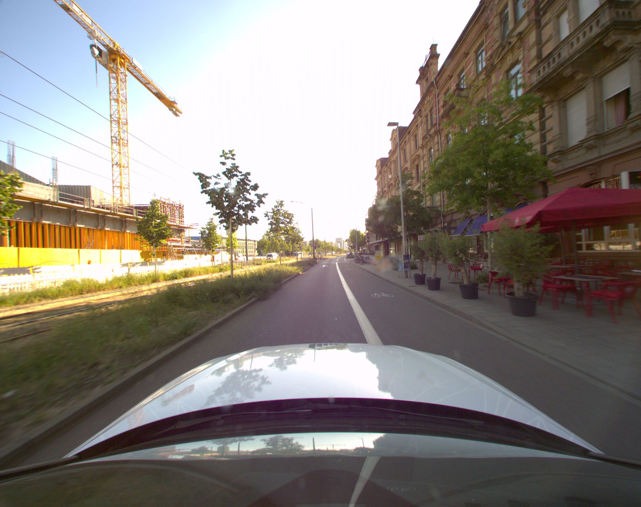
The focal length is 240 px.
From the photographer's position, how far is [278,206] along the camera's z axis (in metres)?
19.2

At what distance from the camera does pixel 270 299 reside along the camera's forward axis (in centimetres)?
825

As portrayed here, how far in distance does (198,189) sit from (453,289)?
9827 millimetres

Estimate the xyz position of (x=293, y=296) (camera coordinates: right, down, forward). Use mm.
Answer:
(-1124, 1588, 8634)

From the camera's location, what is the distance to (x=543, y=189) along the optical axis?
11942 millimetres

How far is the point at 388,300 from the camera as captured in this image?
7643mm

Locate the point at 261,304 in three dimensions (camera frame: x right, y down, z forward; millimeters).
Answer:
(-1977, 1602, 7458)

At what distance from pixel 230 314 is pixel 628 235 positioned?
45.4ft

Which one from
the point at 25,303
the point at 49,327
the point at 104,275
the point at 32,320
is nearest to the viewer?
the point at 49,327

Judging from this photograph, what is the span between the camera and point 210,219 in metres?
29.2

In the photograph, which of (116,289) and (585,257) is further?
(116,289)

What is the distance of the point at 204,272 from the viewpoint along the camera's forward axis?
23.4 meters

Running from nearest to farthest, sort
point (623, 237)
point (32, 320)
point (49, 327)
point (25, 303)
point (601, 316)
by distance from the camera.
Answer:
point (601, 316) → point (49, 327) → point (32, 320) → point (623, 237) → point (25, 303)

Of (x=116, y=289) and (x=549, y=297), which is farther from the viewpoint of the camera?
(x=116, y=289)

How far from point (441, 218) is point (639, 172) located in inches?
571

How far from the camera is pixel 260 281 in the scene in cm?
892

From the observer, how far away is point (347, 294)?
904 cm

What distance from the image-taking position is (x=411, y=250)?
10632mm

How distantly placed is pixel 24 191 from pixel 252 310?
12615 mm

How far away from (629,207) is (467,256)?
3.25m

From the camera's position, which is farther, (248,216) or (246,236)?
(246,236)

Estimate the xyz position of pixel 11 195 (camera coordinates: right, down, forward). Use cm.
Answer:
(-1318, -235, 1007)

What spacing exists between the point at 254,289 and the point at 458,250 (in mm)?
6755
